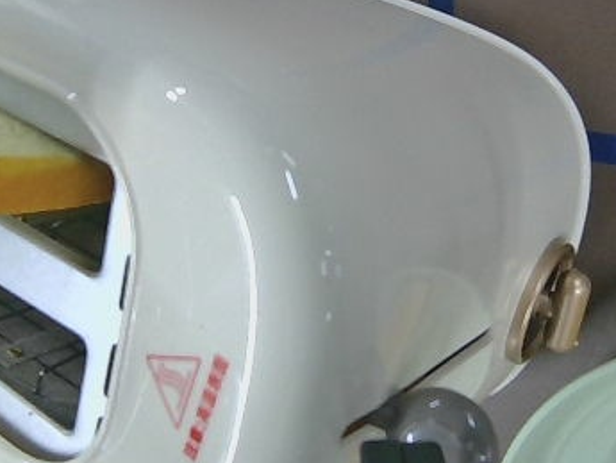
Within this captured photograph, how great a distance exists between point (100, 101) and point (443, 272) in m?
0.08

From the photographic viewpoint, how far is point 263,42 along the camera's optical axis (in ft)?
0.56

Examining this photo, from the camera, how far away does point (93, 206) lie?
0.20 metres

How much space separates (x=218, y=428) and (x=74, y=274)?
1.99 inches

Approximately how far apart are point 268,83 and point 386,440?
0.249 feet

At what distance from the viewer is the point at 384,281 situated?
16.1 centimetres

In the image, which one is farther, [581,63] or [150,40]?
[581,63]

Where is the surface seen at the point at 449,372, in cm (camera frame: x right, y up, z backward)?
(3.4, -3.4, -19.9)

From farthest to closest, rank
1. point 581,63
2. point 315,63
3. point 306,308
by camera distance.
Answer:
1. point 581,63
2. point 315,63
3. point 306,308

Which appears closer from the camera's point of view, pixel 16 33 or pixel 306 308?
pixel 306 308

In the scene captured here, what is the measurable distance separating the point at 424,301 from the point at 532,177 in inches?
2.59

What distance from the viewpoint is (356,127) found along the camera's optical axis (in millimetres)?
164

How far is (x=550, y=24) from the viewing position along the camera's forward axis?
27.0 cm

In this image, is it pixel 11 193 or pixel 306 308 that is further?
pixel 11 193

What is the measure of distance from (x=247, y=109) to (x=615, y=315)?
0.18 metres

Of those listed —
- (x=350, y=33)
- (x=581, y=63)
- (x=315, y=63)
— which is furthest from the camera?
(x=581, y=63)

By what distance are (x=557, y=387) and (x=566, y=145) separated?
0.328ft

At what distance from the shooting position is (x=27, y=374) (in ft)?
0.72

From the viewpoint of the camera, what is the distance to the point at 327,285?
15.0 cm

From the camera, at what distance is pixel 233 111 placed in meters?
0.15

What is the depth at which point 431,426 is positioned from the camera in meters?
0.17

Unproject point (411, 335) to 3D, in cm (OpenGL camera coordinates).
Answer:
(2.2, -2.2, -17.4)

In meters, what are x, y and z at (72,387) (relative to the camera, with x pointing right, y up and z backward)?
(-0.060, -0.039, -0.216)
